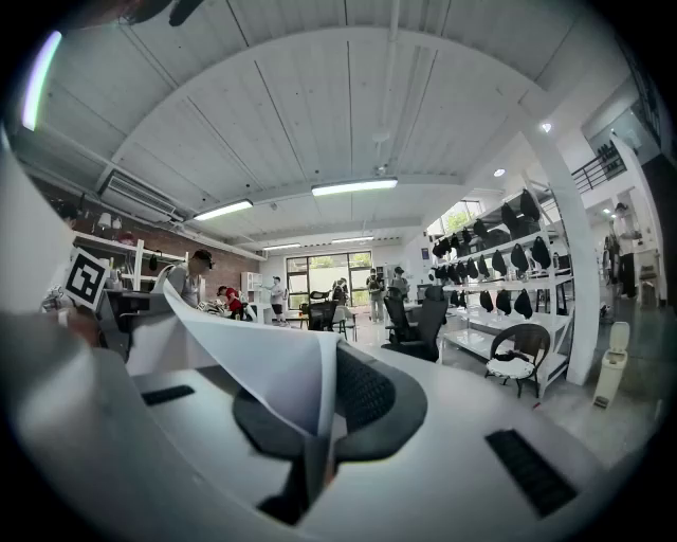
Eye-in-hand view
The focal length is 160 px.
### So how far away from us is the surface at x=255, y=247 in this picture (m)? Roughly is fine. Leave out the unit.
4.75

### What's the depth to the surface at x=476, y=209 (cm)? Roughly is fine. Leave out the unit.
540

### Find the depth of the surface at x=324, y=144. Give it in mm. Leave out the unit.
1637

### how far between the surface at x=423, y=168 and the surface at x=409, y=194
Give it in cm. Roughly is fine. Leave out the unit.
72

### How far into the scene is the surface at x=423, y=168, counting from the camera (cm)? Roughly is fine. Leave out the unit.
206

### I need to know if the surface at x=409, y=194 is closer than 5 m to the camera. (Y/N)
Y

